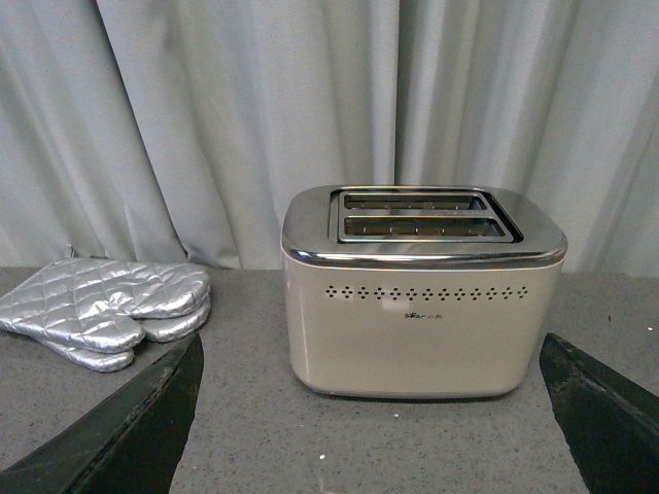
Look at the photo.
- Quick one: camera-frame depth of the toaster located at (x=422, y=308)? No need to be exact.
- Approximately 35 centimetres.
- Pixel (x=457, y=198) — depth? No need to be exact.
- It's roughly 43 centimetres from the lens.
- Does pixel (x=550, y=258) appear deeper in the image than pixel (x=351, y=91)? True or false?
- False
